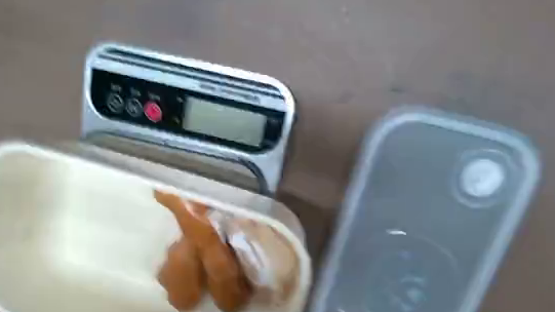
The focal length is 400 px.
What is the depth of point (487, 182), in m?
0.27
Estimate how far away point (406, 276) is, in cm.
29.7
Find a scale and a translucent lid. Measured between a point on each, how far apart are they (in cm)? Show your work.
Scale: at (212, 120), depth ≈ 26.8 cm
Translucent lid: at (440, 191), depth ≈ 27.3 cm
Gap across the image ≈ 16.4 cm
Depth gap = 27.3 − 26.8 = 0.5 cm
Straight-line distance = √(gap across the image² + depth gap²) = √(16.4² + 0.5²) = 16.4 cm
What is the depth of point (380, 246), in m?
0.29
